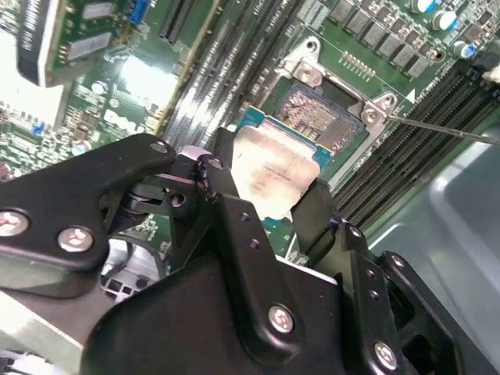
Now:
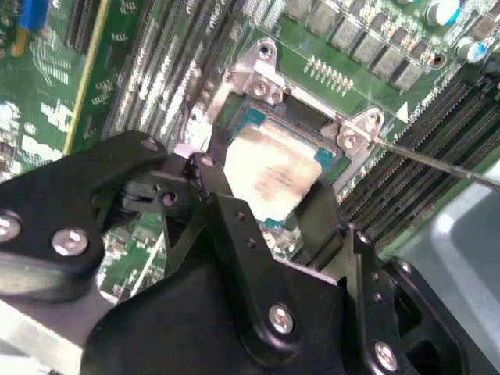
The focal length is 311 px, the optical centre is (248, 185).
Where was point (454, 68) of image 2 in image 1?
[450, 62]
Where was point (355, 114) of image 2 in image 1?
[375, 96]
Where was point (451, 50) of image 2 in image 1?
[449, 48]
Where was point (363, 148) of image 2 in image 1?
[380, 123]
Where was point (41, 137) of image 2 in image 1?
[121, 110]
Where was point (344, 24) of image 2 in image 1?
[373, 27]
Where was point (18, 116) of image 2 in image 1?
[105, 92]
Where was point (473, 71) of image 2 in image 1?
[465, 64]
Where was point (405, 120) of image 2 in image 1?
[413, 101]
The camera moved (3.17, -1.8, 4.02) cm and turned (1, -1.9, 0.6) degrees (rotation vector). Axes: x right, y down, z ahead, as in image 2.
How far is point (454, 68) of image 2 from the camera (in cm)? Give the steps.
Same point in image 1: (450, 62)
Lens distortion: small
With the camera's turn undone = (450, 62) rotated by (-1, 1.9, -0.6) degrees = (462, 63)
Parallax in x = 462 - 454 = 8 px, too small to triangulate
Estimated depth ≈ 12.5 cm
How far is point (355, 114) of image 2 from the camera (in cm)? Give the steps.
Same point in image 1: (375, 96)
Lens distortion: small
With the camera's turn undone = (375, 96) rotated by (-1, 1.9, -0.6) degrees = (386, 99)
Parallax in x = 386 - 355 = 31 px
Pixels from centre = 386 - 248 = 138 px
Depth = (focal length × move right - pixels from centre × move ahead) / parallax = (311 × 3.17 - 138 × 4.02) / 31 = (985.87 - 554.76) / 31 = 431.11 / 31 = 13.9 cm
